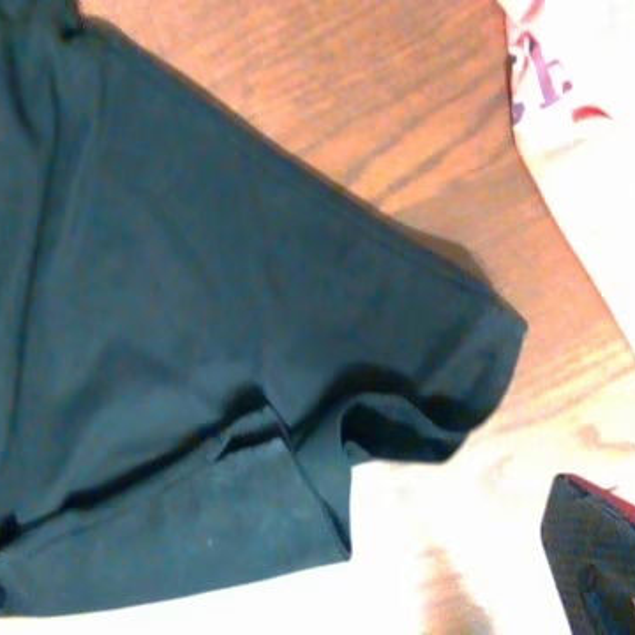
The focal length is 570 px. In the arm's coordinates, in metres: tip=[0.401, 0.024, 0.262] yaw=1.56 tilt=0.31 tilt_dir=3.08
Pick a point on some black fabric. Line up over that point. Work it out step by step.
Black fabric: at (108, 325)
Going straight down, the gripper lands at: (254, 319)
Error right in the picture: about -0.093 m
Error up in the picture: about -0.003 m
Picture right, in the arm's axes = (cos(yaw), sin(yaw)) = (cos(1.56), sin(1.56)) = (0.011, 1.000)
Picture up, in the arm's axes = (-sin(yaw), cos(yaw)) = (-1.000, 0.011)
Move = error right * picture right + error up * picture up = -0.093 * (0.011, 1.000) + (-0.003) * (-1.000, 0.011) = (0.002, -0.093) m
New position = tip + move = (0.401, 0.024) + (0.002, -0.093) = (0.403, -0.069) m
Length of the move = sqrt(0.002^2 + (-0.093)^2) = 0.093 m
Lined up before moving (within 0.02 m)? 0.093 >= 0.02, so no
